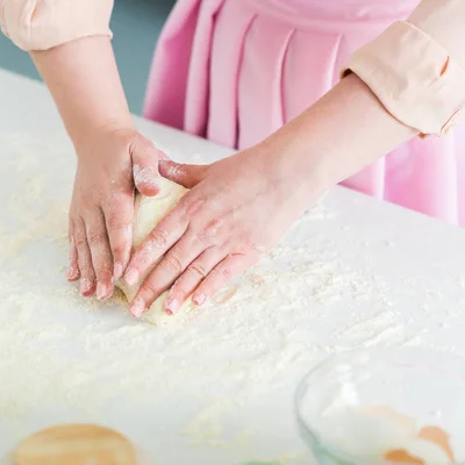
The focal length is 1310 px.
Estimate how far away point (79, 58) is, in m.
1.63
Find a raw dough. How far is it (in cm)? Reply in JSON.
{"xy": [141, 231], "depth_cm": 149.0}
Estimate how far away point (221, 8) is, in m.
1.78
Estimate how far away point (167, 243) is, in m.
1.47
